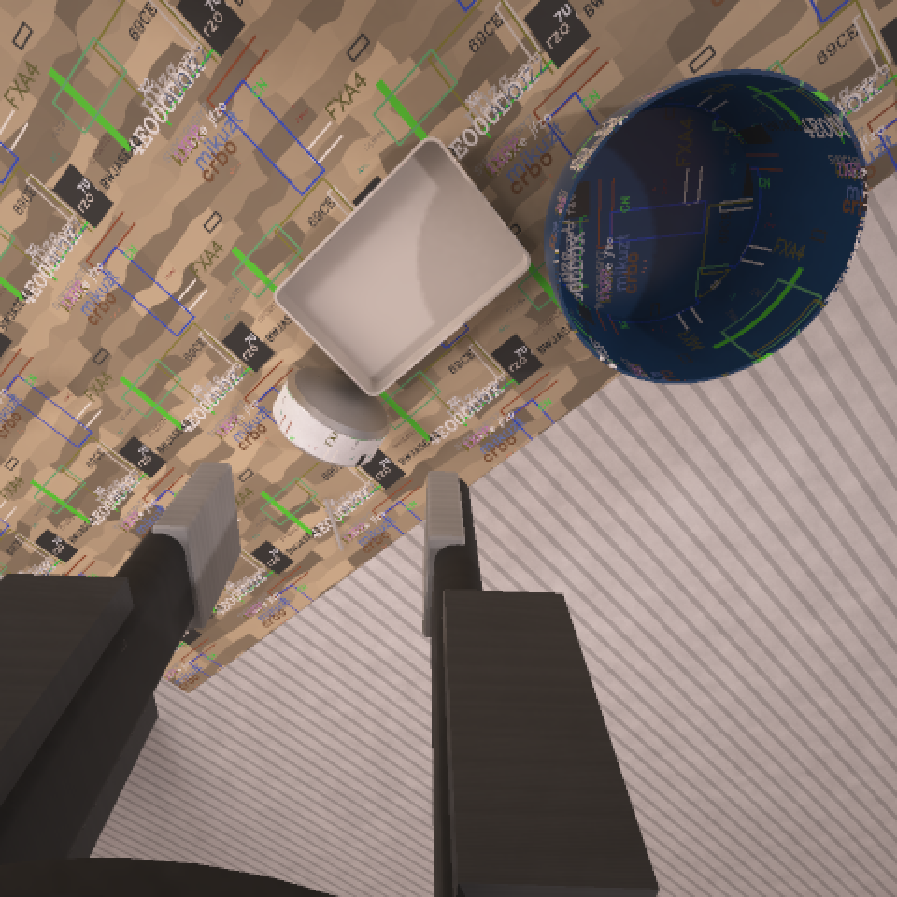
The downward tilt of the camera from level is 61°.
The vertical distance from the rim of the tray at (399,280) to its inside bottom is 0.9 inches.
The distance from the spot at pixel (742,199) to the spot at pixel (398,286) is 9.6 inches.
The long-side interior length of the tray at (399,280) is 6.0 inches.
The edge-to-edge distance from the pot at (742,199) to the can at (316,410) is 5.9 inches.
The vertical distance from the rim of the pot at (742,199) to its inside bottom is 3.9 inches.
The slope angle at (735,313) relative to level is 83°.
